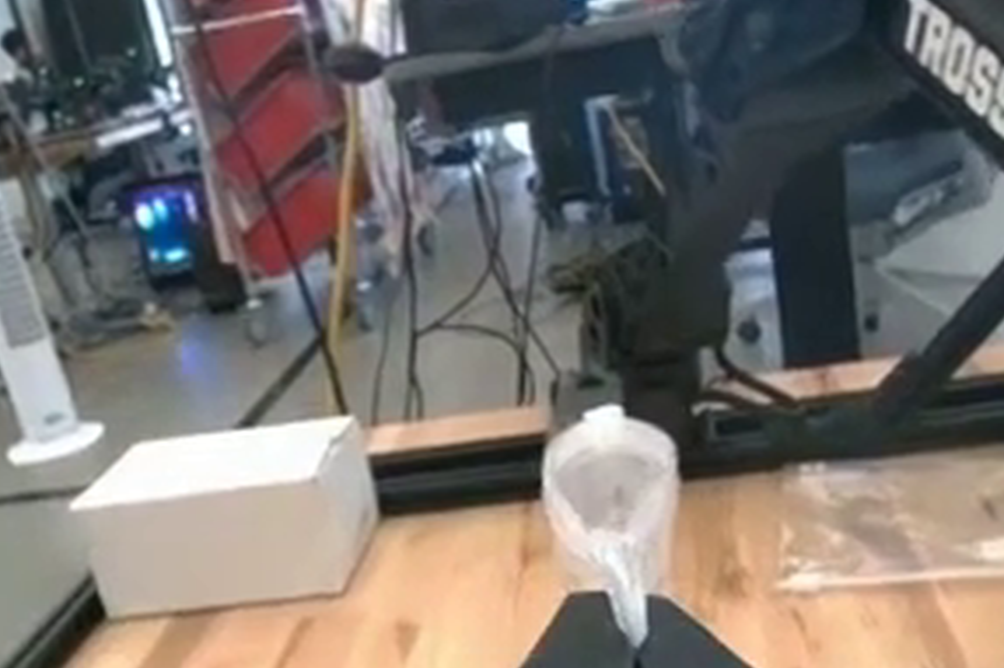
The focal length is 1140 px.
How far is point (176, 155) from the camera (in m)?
4.415
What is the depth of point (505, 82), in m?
1.059
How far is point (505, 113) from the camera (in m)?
1.082
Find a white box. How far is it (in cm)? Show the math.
Location: (225, 515)
Edges: (215, 436), (236, 603)
Span in pixels = sqrt((236 - 215)**2 + (603 - 436)**2) = 168 px
Actual span ~ 10.9 cm
Depth = focal length * actual span / span in pixels = 1140 * 10.9 / 168 = 74.0 cm
